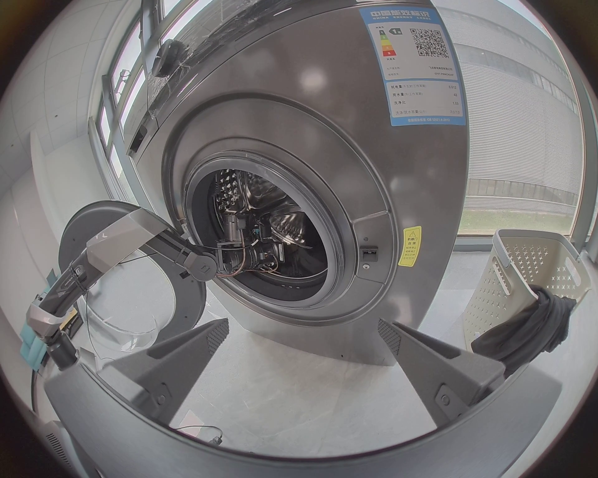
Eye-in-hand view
Question: If I'm looking through this camera, how far away is the surface at (319, 171) in centimeters?
Answer: 15.9

Question: Which is the more faraway one, the surface at (308, 310) or the surface at (347, 212)?
Answer: surface at (308, 310)

Question: Looking at this photo, what's the depth of the surface at (288, 316) in centimeters?
Answer: 37.6

Question: camera to the surface at (244, 380) distance pls
Measure in centimeters.
Answer: 45.5

Question: For this image, determine the depth of the surface at (393, 286). Measure in centimeters.
Answer: 19.8

Question: depth from camera for the surface at (300, 271)
Measure in centimeters.
Answer: 43.1

Question: What is the Euclidean distance between the surface at (347, 212) and the surface at (244, 380) in centimeters?
Answer: 66.7

